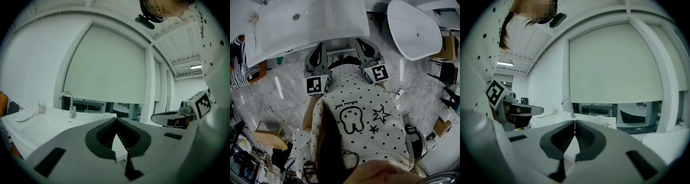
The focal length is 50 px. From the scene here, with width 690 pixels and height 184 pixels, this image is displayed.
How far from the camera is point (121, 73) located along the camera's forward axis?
0.923 metres

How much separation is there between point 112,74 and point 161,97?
1.902 metres

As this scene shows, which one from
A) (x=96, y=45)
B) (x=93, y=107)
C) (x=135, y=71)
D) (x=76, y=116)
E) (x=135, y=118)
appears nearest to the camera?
(x=76, y=116)

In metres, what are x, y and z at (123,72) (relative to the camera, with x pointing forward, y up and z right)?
(0.944, 0.337, 0.144)

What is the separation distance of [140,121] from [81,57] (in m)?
1.716

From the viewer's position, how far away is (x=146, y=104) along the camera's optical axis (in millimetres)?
1099

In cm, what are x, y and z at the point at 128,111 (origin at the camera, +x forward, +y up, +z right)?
(168.6, -67.7, 41.3)

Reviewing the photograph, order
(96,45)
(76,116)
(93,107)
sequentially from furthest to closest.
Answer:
(93,107) → (96,45) → (76,116)

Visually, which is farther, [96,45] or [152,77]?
[152,77]

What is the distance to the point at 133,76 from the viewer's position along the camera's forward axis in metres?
1.047

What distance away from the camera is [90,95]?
0.720 meters

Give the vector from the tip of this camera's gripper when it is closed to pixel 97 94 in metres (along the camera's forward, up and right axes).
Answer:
(0.654, 0.015, -0.264)

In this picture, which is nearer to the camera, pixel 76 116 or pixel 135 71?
pixel 76 116

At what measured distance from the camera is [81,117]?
471mm

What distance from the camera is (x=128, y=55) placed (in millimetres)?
1010

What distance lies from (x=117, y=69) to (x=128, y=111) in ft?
4.585

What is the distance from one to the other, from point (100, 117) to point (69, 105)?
771 millimetres

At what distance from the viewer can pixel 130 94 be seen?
1.009m

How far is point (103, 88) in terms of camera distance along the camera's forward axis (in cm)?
80.1

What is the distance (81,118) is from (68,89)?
0.439 m

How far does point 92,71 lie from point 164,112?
859mm

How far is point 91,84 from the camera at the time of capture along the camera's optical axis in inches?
28.70

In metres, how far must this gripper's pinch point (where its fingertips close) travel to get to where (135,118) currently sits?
1.648

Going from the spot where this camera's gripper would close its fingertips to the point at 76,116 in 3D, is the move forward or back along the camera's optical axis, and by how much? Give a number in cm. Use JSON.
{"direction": "forward", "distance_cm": 34.8}

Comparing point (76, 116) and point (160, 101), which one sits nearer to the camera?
point (76, 116)

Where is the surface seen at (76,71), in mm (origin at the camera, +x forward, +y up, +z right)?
(641, 282, -539)

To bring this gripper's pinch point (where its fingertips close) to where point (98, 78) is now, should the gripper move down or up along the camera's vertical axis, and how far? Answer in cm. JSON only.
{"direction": "up", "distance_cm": 23.8}
